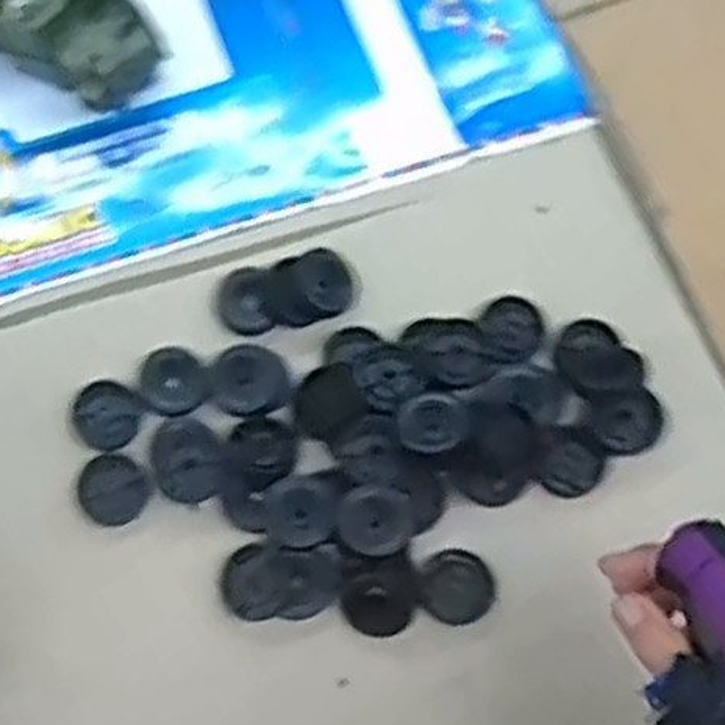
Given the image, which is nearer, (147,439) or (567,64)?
(147,439)

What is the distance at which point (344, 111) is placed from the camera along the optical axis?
75.3 cm

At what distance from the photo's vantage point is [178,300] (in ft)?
2.25

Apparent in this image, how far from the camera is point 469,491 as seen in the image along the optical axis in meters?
0.65

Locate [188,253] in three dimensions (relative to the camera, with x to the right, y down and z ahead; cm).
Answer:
(-11.3, -7.0, 71.3)

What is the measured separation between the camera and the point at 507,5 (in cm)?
79.5

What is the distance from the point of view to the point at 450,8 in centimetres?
79.2

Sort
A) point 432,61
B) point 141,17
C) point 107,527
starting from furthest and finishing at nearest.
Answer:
1. point 432,61
2. point 141,17
3. point 107,527

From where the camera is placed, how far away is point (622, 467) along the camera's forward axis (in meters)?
0.68

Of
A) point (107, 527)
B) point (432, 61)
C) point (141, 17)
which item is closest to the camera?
point (107, 527)

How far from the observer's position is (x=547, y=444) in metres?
0.68

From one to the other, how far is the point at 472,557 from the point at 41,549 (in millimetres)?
256

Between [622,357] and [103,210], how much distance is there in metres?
0.34

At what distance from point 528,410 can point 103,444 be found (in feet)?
0.85

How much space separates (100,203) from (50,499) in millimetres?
207

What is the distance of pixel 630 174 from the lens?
76.2cm

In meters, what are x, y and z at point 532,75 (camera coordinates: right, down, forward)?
(0.111, -0.190, 0.774)

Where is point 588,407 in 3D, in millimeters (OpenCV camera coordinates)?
(134, 28, 679)

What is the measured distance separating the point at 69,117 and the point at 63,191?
5.0 centimetres

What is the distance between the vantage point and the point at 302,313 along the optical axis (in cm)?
69.8

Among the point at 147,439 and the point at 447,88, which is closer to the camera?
the point at 147,439

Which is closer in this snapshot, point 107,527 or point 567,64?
point 107,527

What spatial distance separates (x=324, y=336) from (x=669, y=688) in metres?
0.31
